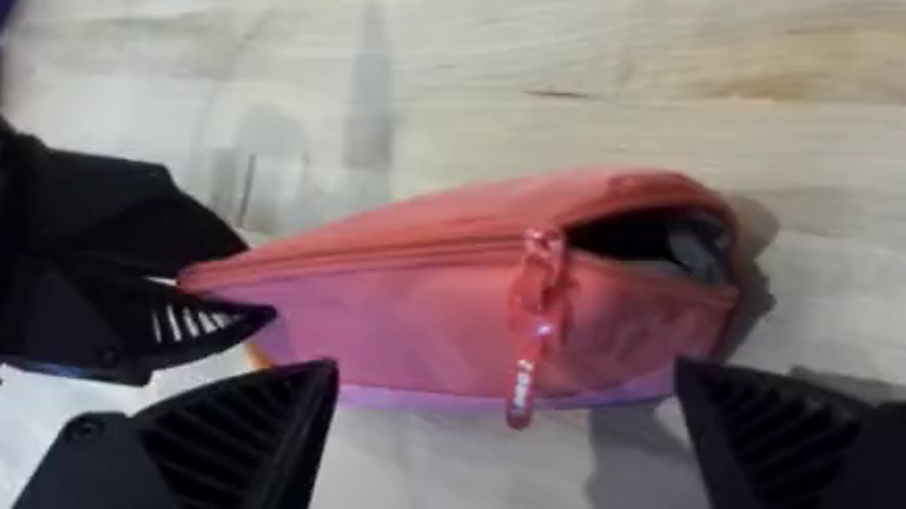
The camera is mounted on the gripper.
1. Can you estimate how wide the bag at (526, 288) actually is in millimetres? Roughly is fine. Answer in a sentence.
I'd say 75 mm.
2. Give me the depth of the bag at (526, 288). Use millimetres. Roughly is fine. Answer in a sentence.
The bag at (526, 288) sits about 217 mm away.
